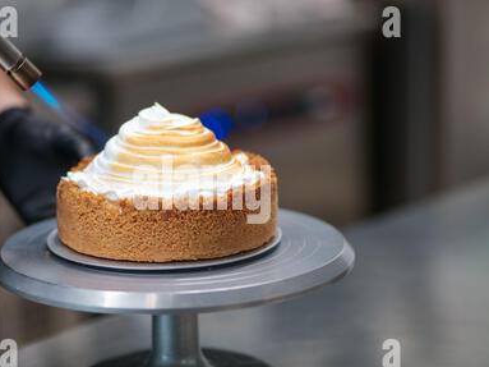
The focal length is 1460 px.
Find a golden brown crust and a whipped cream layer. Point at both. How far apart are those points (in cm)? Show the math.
Golden brown crust: pixel (157, 228), depth ≈ 120.6 cm
Whipped cream layer: pixel (164, 160), depth ≈ 122.7 cm
Difference in the image plane ≈ 5.7 cm
Depth difference = 122.7 - 120.6 = 2.1 cm
Straight-line distance = sqrt(difference in the image plane^2 + depth difference^2) = sqrt(5.7^2 + 2.1^2) = 6.1 cm
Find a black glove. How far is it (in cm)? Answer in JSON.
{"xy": [31, 160], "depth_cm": 150.6}
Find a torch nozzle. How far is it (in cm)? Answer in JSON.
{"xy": [12, 62], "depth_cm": 126.7}
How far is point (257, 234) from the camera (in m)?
1.231
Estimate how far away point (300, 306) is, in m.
1.550
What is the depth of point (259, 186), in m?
1.246
